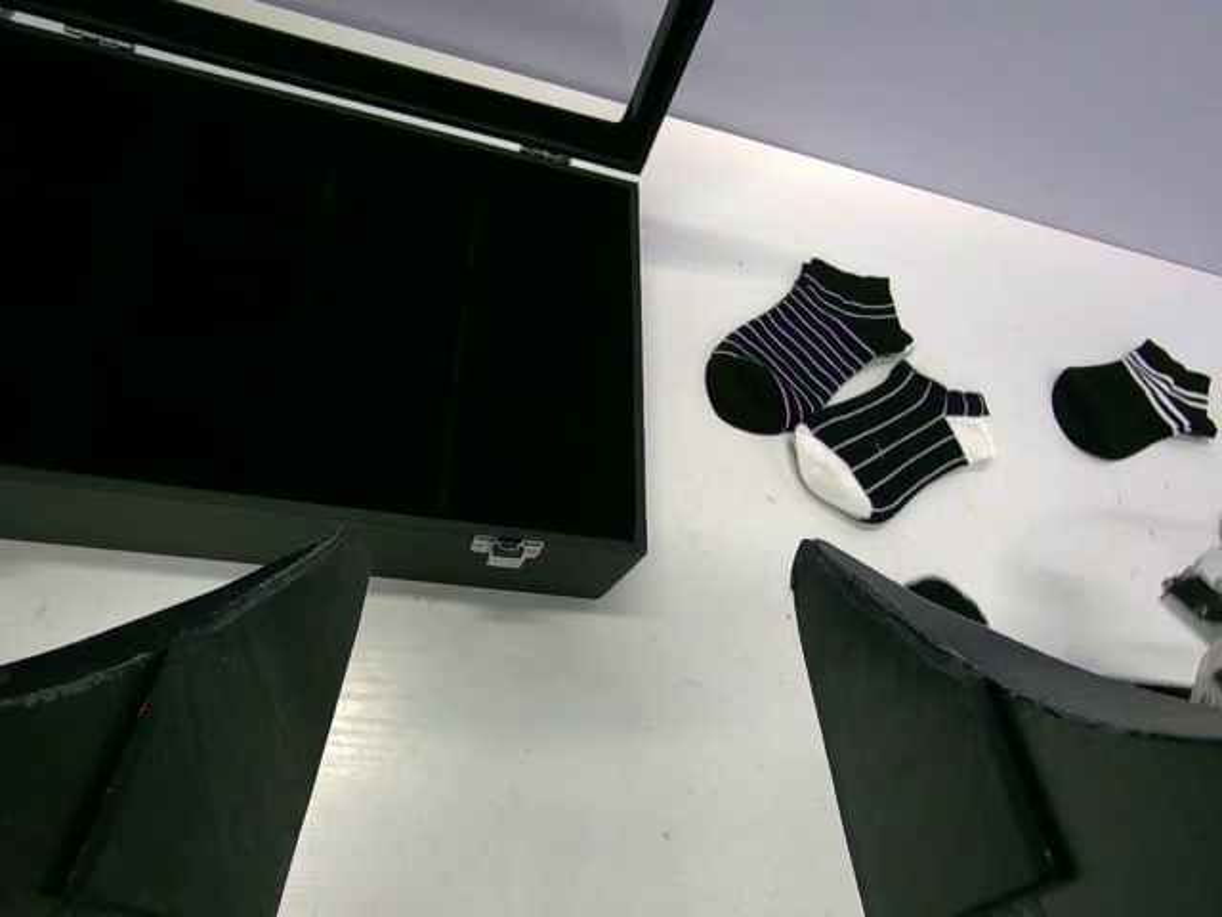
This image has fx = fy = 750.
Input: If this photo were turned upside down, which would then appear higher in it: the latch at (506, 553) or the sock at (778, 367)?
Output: the latch
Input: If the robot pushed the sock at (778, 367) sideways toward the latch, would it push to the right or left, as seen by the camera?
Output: left
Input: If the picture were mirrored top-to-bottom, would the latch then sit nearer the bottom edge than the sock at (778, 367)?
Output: no
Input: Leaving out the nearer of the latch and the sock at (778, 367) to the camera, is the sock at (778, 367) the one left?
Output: yes
